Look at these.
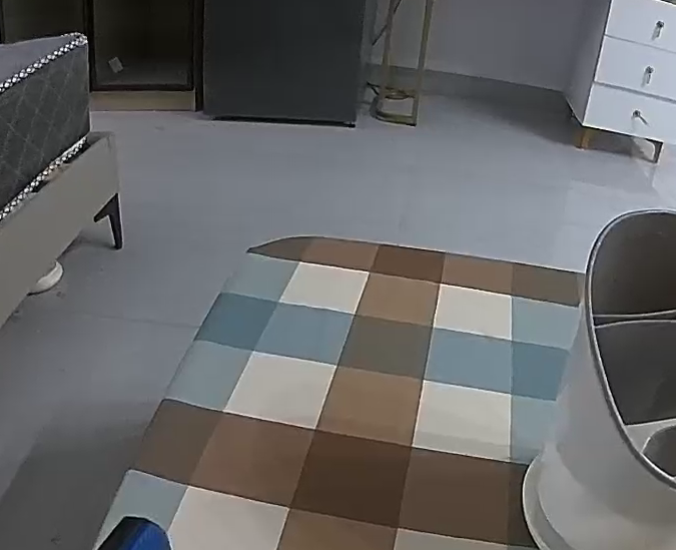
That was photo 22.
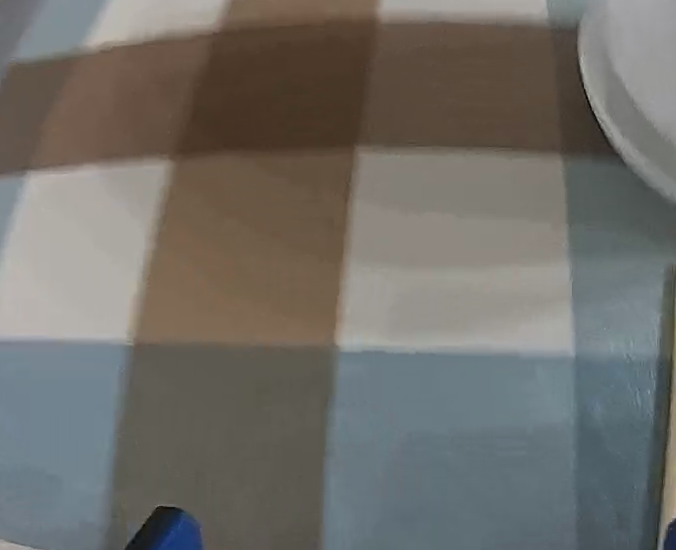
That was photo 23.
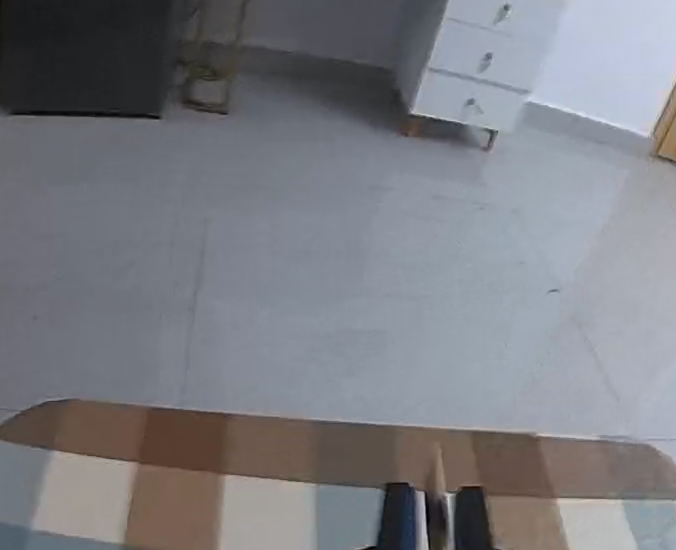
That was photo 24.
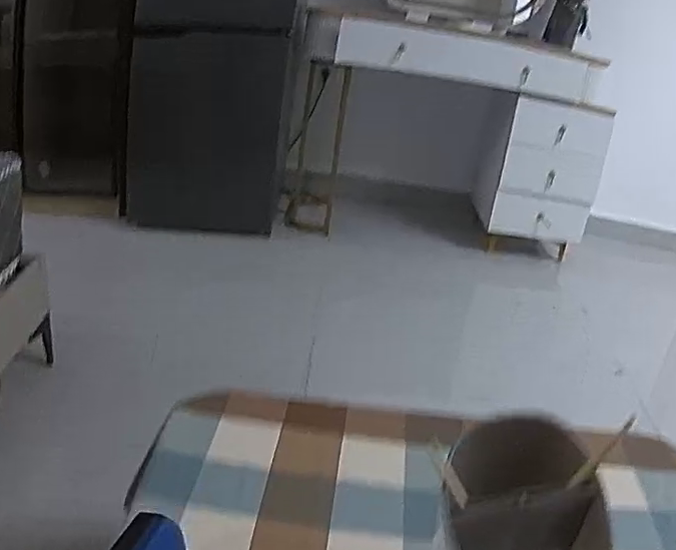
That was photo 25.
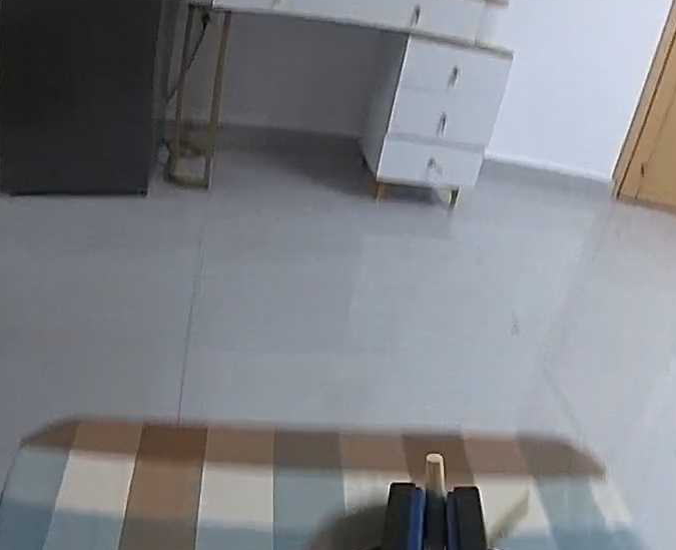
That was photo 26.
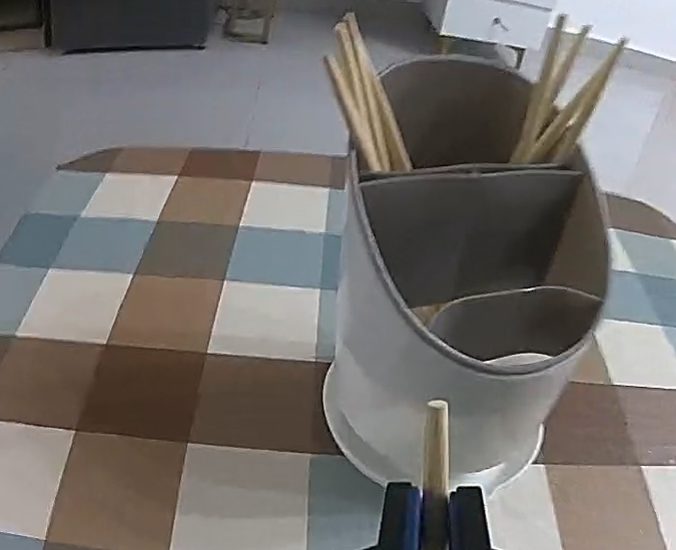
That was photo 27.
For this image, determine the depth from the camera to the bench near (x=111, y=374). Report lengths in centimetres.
Measured from the camera, the bench near (x=111, y=374) is 33 cm away.
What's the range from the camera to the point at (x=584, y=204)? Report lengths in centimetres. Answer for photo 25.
The image puts the point at (x=584, y=204) at a depth of 195 cm.
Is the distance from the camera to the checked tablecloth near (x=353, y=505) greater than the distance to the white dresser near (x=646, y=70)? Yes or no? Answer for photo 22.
No.
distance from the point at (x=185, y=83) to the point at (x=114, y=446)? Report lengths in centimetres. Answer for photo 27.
The straight-line distance between the point at (x=185, y=83) and the point at (x=114, y=446) is 138 cm.
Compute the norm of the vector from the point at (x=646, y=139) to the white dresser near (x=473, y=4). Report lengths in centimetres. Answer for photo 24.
Going straight from the point at (x=646, y=139) to the white dresser near (x=473, y=4) covers 127 cm.
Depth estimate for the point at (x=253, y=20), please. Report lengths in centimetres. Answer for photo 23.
The image puts the point at (x=253, y=20) at a depth of 23 cm.
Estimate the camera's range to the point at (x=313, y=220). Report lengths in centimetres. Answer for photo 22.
Relative to the camera, the point at (x=313, y=220) sits at a depth of 135 cm.
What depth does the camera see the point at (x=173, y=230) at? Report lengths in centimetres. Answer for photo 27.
The image puts the point at (x=173, y=230) at a depth of 44 cm.
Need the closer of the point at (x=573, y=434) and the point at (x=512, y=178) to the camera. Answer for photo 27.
Checking the point at (x=573, y=434) against the point at (x=512, y=178), the one with less depth is the point at (x=512, y=178).
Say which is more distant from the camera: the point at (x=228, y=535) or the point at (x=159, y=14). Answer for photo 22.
Comparing how far the point at (x=228, y=535) and the point at (x=159, y=14) are from the camera, the farther is the point at (x=159, y=14).
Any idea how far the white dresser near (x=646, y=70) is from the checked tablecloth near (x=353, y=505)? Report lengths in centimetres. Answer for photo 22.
The distance from the white dresser near (x=646, y=70) to the checked tablecloth near (x=353, y=505) is 178 cm.
